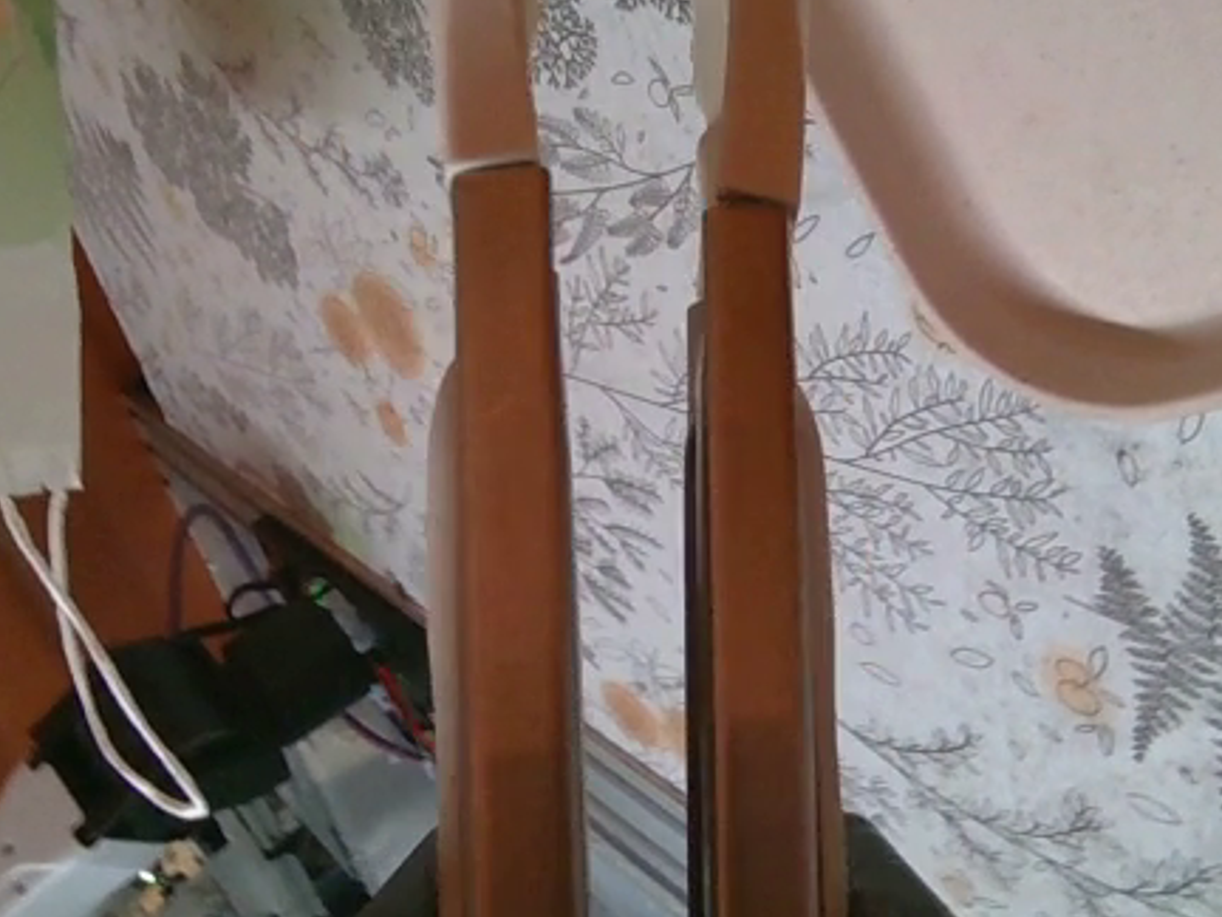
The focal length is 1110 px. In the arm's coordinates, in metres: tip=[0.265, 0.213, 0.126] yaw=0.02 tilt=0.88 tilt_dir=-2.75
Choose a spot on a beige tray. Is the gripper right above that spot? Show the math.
Beige tray: at (1166, 89)
Going straight down, the gripper lands at: (1216, 383)
Gap right in the picture ≈ -0.022 m
Gap up in the picture ≈ 0.029 m
Picture right, in the arm's axes = (cos(yaw), sin(yaw)) = (cos(0.02), sin(0.02)) = (1.000, 0.020)
Picture up, in the arm's axes = (-sin(yaw), cos(yaw)) = (-0.020, 1.000)
Move = gap right · picture right + gap up · picture up = -0.022 · (1.000, 0.020) + 0.029 · (-0.020, 1.000) = (-0.023, 0.029) m
Goal = tip + move = (0.265, 0.213) + (-0.023, 0.029) = (0.242, 0.242) m
Distance to move = √((-0.023)² + 0.029²) = 0.037 m
Lined up (within 0.02 m)? 0.037 ≥ 0.02, so no
